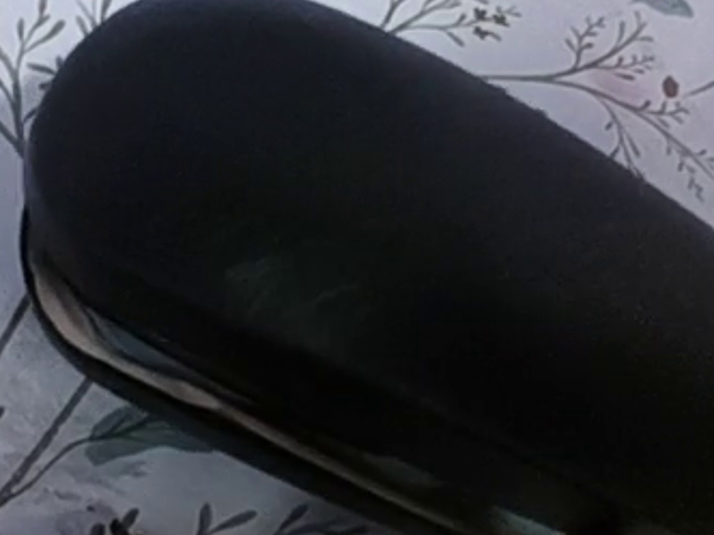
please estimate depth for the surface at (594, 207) 97 millimeters
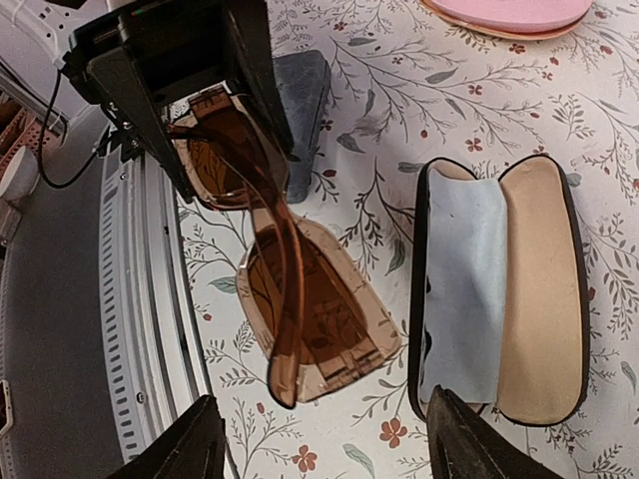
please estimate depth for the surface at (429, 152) 252 millimeters
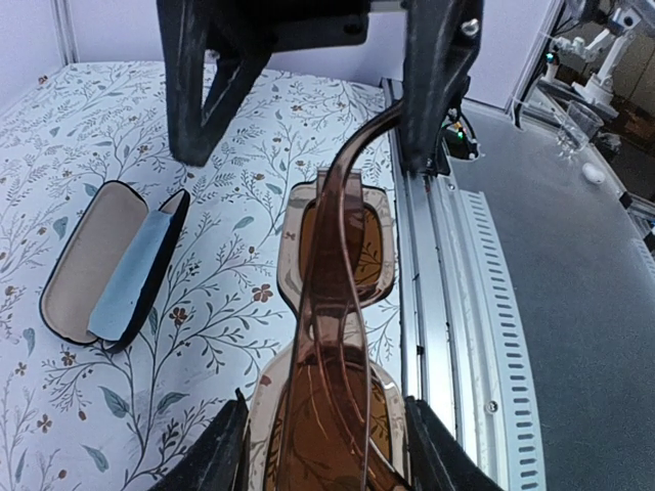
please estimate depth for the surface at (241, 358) 249 millimeters
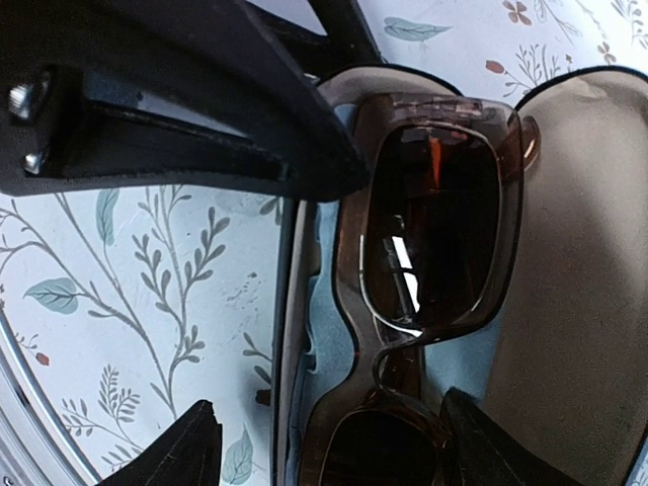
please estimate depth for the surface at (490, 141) 79 millimeters
